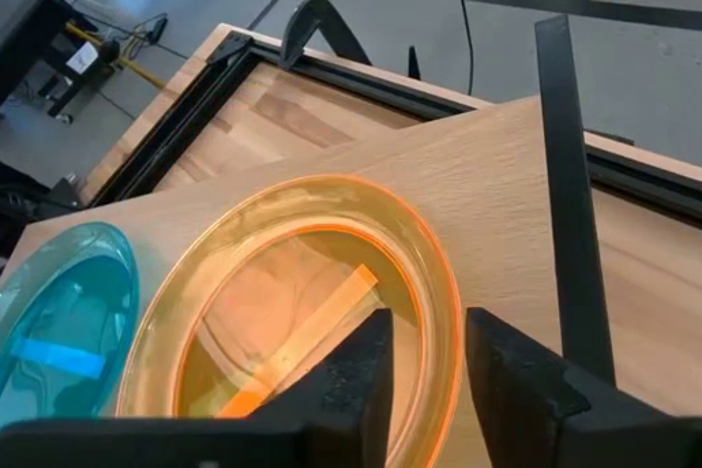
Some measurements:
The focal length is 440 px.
Along the gripper's forward direction, how far do the fingertips have left to the blue plate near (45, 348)?
Answer:
~13.7 centimeters
Relative to the gripper's current aim, how far over and up or down is the blue plate?
Answer:
22.7 centimeters to the left, then 10.0 centimeters down
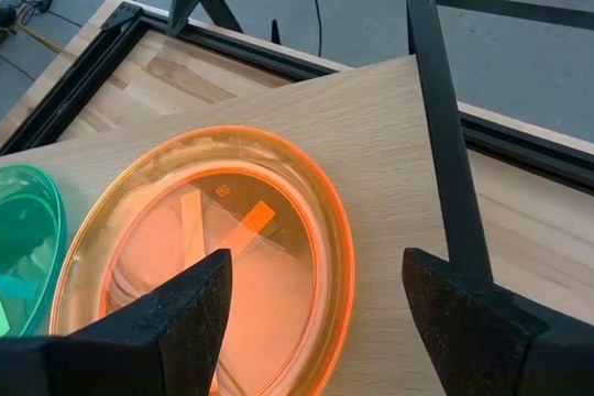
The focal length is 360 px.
Along the gripper's forward direction, how far do the fingertips have left to the orange plate near (226, 188)?
Answer:
~8.9 centimeters
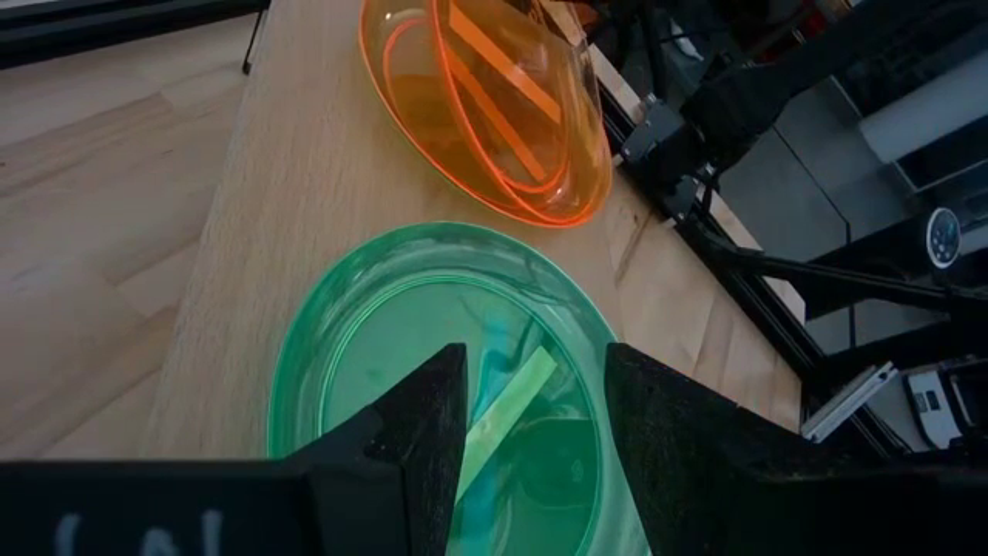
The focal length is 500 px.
Along the gripper's forward direction, how far do the fingertips have left to the green plate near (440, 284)?
Answer:
~8.7 centimeters
